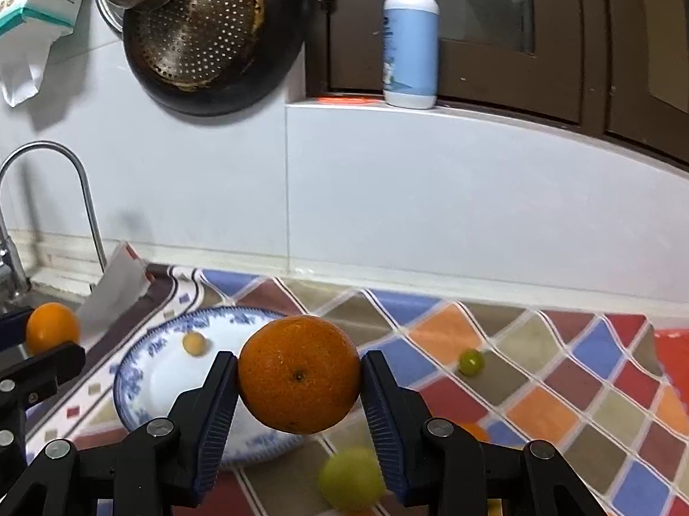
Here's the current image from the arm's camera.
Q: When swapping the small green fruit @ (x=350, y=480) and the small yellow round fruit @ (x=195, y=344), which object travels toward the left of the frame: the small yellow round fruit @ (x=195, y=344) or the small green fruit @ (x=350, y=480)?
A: The small green fruit.
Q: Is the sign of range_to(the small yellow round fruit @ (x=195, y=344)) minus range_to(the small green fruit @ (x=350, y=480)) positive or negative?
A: Positive.
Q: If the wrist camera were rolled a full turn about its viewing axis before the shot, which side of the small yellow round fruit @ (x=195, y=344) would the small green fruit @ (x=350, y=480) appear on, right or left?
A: Right.
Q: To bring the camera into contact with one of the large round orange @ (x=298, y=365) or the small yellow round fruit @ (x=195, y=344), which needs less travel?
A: The large round orange.
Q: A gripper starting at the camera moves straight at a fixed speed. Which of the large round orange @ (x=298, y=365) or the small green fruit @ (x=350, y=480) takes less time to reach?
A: The large round orange.
